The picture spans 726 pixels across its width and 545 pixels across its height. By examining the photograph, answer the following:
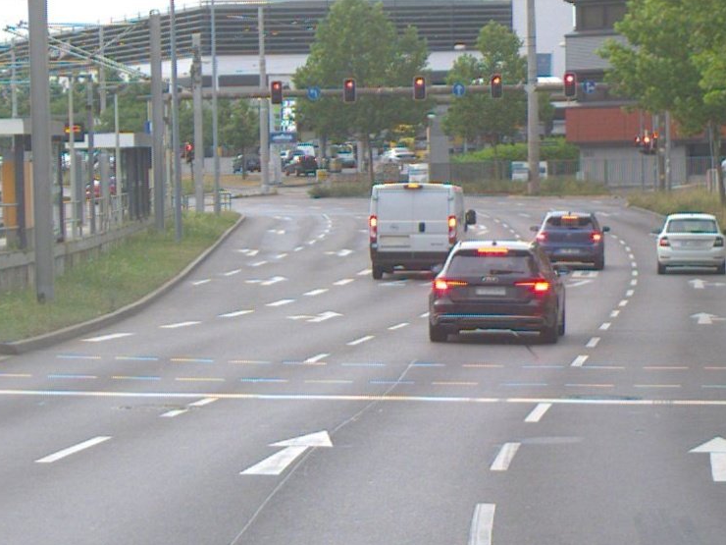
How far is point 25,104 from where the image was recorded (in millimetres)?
62425

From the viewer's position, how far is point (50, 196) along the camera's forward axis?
67370 millimetres

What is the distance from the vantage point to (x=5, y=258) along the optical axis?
58.3 metres

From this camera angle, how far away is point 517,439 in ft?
91.1

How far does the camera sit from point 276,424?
29.1 m

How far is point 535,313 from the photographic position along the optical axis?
151 feet
